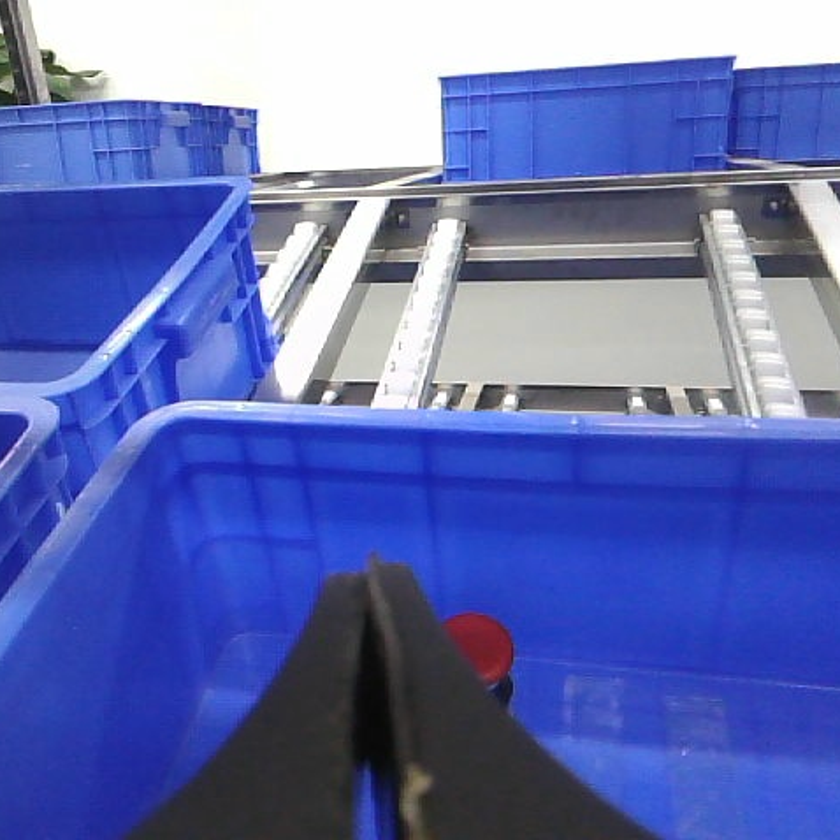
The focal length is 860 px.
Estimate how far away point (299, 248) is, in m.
1.01
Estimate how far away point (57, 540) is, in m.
0.37
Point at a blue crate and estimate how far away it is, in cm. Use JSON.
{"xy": [624, 118], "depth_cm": 133.2}
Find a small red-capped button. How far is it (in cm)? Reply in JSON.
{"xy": [475, 633], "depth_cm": 40.4}
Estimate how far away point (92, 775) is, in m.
0.38
